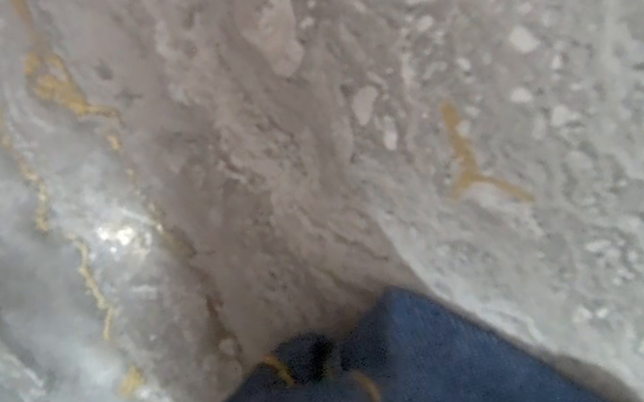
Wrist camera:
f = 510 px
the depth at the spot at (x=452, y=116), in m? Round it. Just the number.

0.07

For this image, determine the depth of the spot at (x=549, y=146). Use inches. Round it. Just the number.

3

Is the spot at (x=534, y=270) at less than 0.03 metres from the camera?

No.

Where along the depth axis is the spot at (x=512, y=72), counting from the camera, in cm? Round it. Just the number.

7

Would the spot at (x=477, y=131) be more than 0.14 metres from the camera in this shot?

No.

